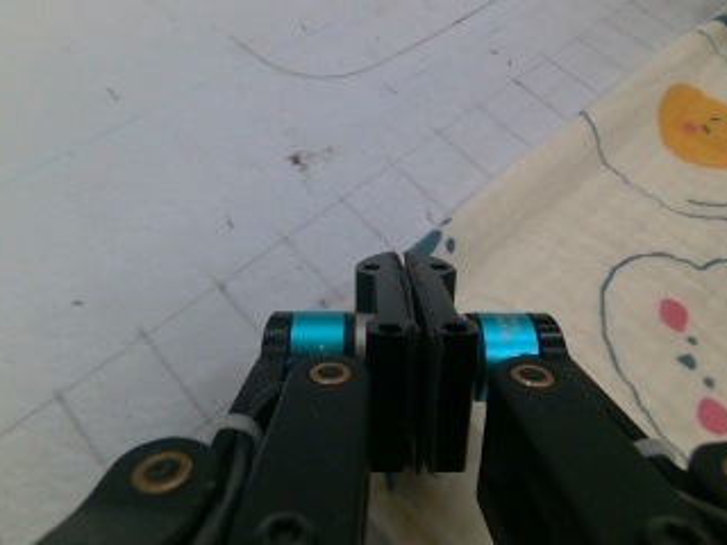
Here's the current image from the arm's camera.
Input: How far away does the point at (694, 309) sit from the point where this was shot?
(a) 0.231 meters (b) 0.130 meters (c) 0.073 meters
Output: b
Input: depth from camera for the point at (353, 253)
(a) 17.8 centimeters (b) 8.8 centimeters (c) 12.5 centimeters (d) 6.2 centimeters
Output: c
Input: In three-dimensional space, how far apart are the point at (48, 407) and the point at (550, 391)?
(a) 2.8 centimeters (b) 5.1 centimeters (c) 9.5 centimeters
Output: c
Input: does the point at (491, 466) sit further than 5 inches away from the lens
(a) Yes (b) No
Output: b
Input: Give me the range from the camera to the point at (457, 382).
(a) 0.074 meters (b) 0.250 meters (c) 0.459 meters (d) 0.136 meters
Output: a
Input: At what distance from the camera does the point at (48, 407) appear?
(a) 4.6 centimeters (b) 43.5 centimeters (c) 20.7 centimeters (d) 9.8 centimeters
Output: d
